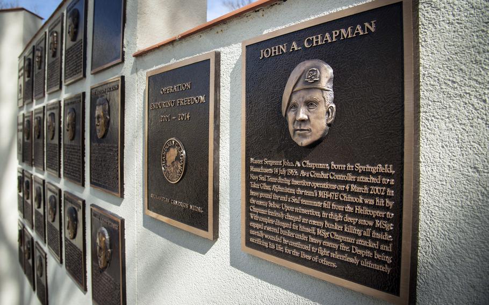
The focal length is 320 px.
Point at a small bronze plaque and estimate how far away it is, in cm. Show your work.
Pixel: (107, 136)
Opposite edges: (107, 80), (108, 192)
Size in pixels = sqrt((108 - 107)**2 + (192 - 80)**2) = 112 px
True size ~ 47.1 cm
Depth = focal length * true size / size in pixels = 320 * 47.1 / 112 = 134.6 cm
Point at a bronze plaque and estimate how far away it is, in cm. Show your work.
Pixel: (184, 145)
Opposite edges: (184, 61), (184, 229)
Size in pixels = 229 - 61 = 168 px
True size ~ 51.0 cm
Depth = focal length * true size / size in pixels = 320 * 51.0 / 168 = 97.1 cm
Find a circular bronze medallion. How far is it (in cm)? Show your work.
Pixel: (173, 160)
Opposite edges: (173, 137), (173, 182)
Size in pixels = 182 - 137 = 45 px
True size ~ 14.2 cm
Depth = focal length * true size / size in pixels = 320 * 14.2 / 45 = 101.0 cm
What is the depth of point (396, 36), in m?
0.58
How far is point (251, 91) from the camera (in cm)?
78.7
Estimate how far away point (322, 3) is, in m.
0.69
